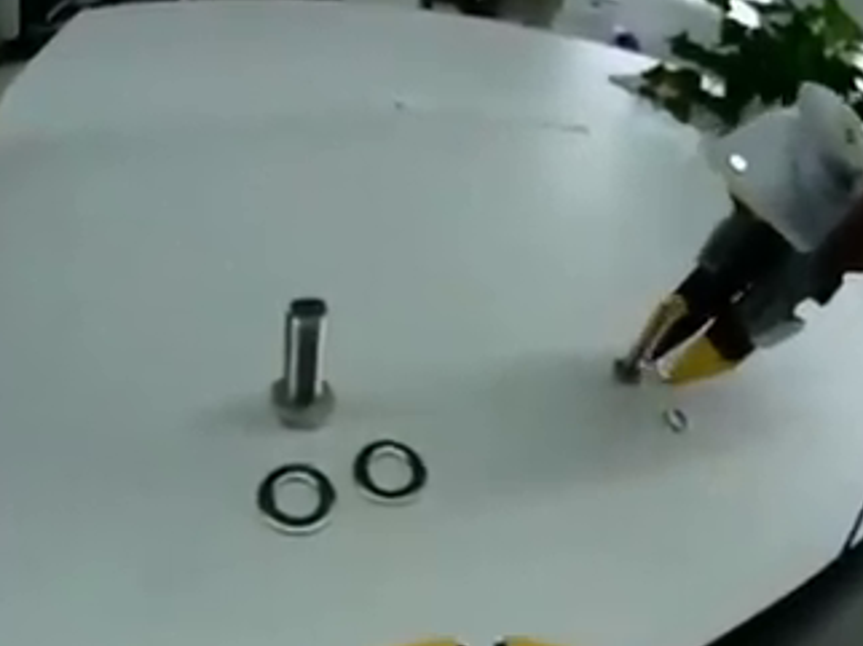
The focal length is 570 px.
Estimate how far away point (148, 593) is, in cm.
20.6
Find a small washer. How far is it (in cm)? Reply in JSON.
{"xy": [397, 448], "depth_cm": 28.9}
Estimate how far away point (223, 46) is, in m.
0.637
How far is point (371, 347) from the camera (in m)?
0.331
